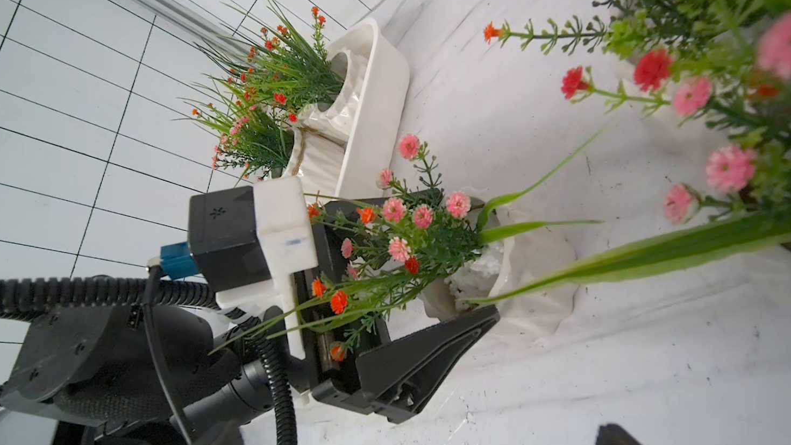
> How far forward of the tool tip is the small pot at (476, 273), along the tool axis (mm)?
Looks like 123mm.
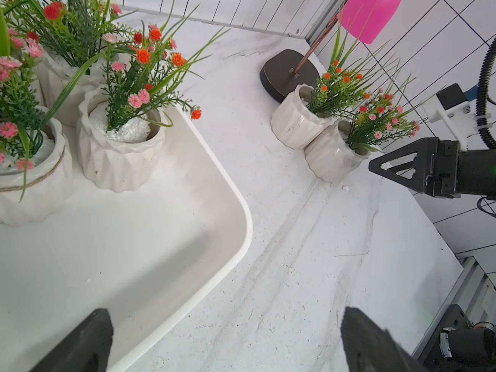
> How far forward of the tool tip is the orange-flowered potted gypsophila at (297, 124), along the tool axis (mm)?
Looks like 377mm.
